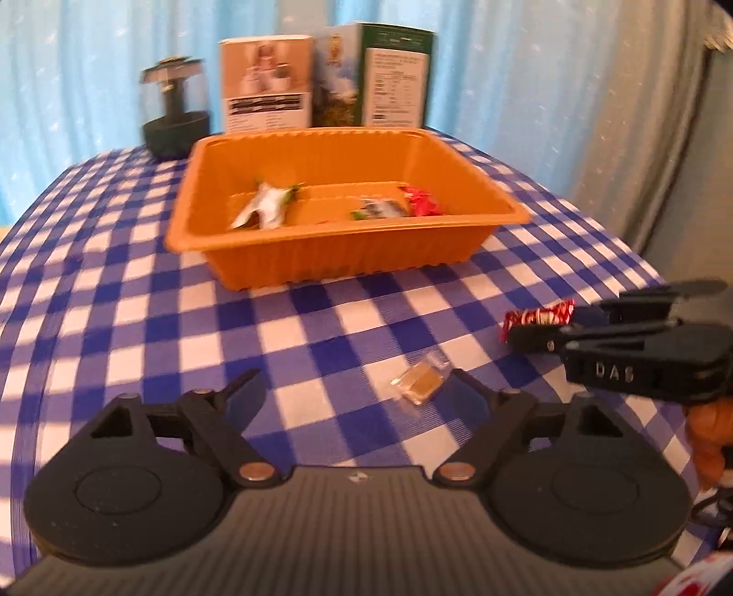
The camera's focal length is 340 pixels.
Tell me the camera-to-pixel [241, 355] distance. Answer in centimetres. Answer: 20.8 cm
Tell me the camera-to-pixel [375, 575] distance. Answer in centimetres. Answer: 3.6 cm
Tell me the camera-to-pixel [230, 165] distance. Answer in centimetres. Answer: 33.9 cm
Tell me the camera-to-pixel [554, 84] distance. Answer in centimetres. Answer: 69.2 cm
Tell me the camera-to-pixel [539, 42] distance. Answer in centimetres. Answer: 61.9 cm
